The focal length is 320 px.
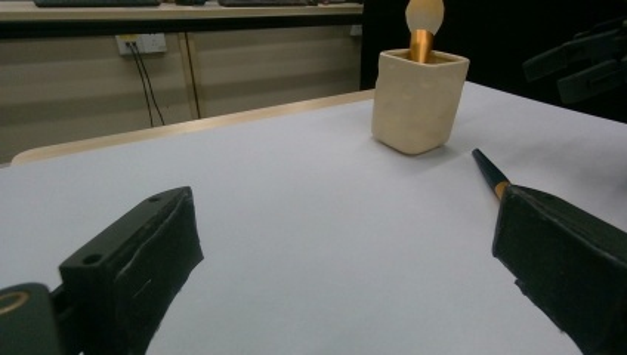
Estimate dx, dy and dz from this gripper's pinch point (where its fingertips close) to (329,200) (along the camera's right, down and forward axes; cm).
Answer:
(0.5, 1.4, 19.4)

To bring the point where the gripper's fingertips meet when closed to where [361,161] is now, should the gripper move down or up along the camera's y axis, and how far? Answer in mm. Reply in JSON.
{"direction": "up", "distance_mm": 26}

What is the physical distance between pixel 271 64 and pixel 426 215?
1.487m

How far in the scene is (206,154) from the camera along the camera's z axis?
0.376 metres

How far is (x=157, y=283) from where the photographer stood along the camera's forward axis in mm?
72

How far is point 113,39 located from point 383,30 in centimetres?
104.6

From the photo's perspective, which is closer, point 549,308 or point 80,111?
point 549,308

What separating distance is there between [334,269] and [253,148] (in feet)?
0.685

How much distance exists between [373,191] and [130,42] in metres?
1.283

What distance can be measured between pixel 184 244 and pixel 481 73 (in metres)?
1.074

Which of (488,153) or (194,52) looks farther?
(194,52)

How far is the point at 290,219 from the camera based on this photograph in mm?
281

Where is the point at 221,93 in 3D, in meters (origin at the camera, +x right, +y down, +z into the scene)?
(-0.445, -0.403, 1.536)

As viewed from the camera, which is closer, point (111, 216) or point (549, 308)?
point (549, 308)

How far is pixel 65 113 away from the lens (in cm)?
120.9

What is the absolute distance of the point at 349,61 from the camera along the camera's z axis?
188.2cm

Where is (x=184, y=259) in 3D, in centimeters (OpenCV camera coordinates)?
(-3.4, 2.1, 8.3)

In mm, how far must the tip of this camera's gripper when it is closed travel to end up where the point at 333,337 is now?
115

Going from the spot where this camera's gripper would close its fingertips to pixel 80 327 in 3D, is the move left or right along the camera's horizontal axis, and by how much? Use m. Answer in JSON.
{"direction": "left", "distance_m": 0.052}

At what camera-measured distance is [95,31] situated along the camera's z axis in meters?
0.860

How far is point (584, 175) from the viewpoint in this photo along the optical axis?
1.191 feet

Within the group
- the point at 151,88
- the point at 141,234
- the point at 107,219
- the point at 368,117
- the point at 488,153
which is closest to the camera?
the point at 141,234

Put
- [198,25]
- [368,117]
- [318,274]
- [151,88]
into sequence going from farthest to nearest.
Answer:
1. [151,88]
2. [198,25]
3. [368,117]
4. [318,274]

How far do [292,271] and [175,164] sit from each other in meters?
0.202

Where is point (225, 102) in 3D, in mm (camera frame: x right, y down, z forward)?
(-432, -368, 1569)

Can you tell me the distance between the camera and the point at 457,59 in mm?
369

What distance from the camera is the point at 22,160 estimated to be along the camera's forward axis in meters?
0.403
